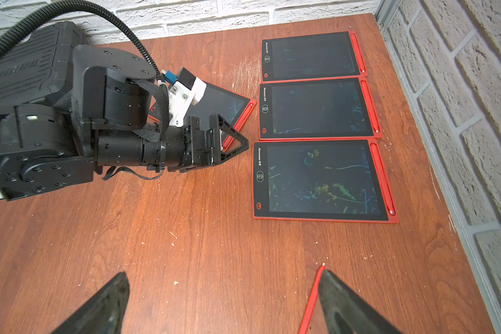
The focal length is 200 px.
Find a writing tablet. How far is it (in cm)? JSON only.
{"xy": [322, 109], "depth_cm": 40.2}
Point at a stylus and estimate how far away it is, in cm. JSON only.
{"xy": [376, 156], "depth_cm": 34.9}
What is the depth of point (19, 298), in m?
0.33
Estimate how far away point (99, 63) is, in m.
0.17
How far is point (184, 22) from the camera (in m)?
0.55
